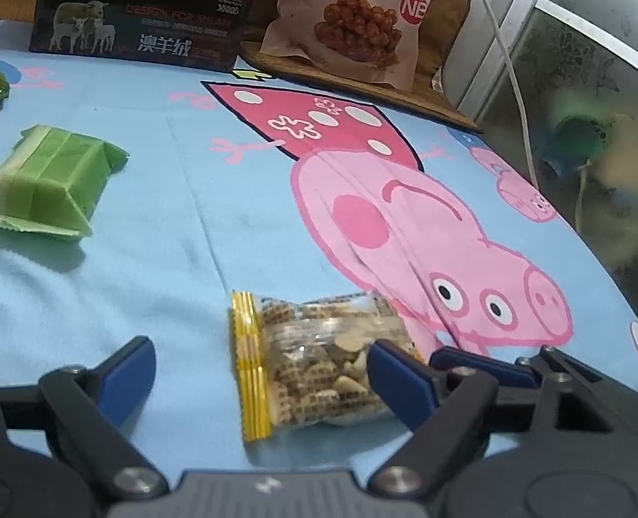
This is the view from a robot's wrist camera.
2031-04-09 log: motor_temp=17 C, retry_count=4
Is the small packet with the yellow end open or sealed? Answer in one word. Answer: Sealed
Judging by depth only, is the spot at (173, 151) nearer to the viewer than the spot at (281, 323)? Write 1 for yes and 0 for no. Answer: 0
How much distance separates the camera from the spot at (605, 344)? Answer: 12.8 inches.
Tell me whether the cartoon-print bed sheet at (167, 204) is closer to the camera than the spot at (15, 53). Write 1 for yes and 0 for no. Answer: 1
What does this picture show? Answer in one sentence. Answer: A gripper with blue pads is near a small snack packet on a light blue cloth printed with pink cartoon pigs, with other packages around it.
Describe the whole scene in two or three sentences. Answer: A light blue cloth with a large upside-down cartoon pig in a red dress covers the surface. A small clear packet with a yellow end lies near the dark gripper at the bottom, and a green wrapped item sits to the left. At the back are a dark box with animals on it and a bag with a picture of reddish-brown food.
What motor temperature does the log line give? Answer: The log line gives a motor temperature of 17 C.
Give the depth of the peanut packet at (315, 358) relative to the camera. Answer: 6.7 inches.
